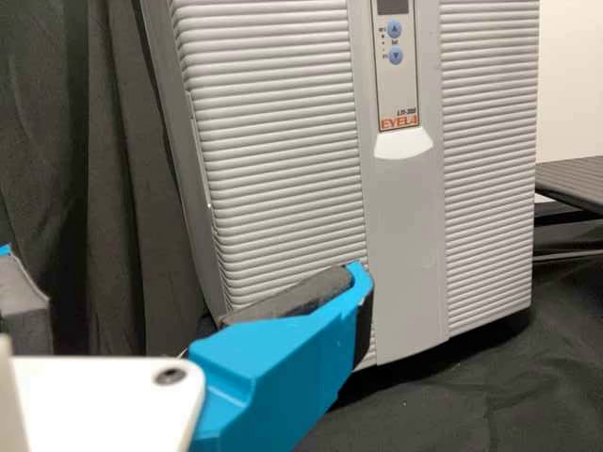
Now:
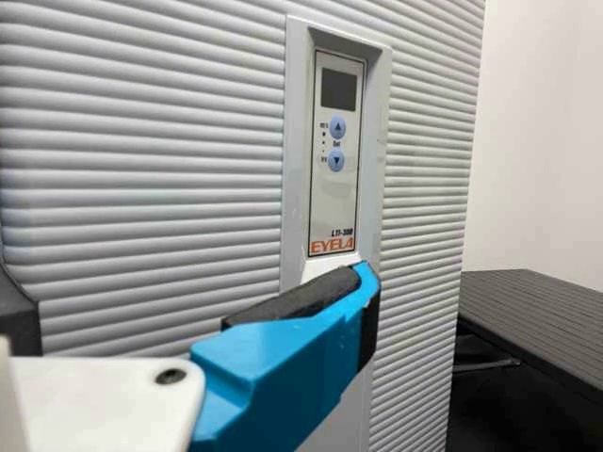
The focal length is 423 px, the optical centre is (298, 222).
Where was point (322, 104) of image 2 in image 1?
[379, 13]
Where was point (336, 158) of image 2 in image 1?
[395, 53]
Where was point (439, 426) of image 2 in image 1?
[521, 275]
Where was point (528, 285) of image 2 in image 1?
out of view
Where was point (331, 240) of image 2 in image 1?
[397, 118]
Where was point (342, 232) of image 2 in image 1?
[406, 111]
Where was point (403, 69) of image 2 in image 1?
out of view
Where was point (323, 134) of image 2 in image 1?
[382, 36]
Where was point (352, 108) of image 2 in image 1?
[406, 11]
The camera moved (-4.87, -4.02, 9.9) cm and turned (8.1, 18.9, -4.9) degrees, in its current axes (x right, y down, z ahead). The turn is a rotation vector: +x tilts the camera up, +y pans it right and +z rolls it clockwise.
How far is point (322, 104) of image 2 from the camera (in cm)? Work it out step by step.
Match in image 1: (379, 13)
Lens distortion: small
Without the rotation = (379, 13) rotated by (-8.1, -18.9, 4.9) degrees = (251, 87)
Shift in x = 251 - 322 = -71 px
Pixels from centre = 251 - 298 = -47 px
Depth = (focal length × move right - pixels from centre × move ahead) / shift = (423 × (-4.87) - (-47) × 9.9) / (-71) = (-2060.01 - (-465.3)) / (-71) = -1594.71 / (-71) = 22.5 cm
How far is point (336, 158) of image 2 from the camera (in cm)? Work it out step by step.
Match in image 1: (395, 53)
Lens distortion: small
Without the rotation = (395, 53) rotated by (-8.1, -18.9, 4.9) degrees = (263, 125)
Shift in x = 263 - 336 = -73 px
Pixels from centre = 263 - 298 = -35 px
Depth = (focal length × move right - pixels from centre × move ahead) / shift = (423 × (-4.87) - (-35) × 9.9) / (-73) = (-2060.01 - (-346.5)) / (-73) = -1713.51 / (-73) = 23.5 cm
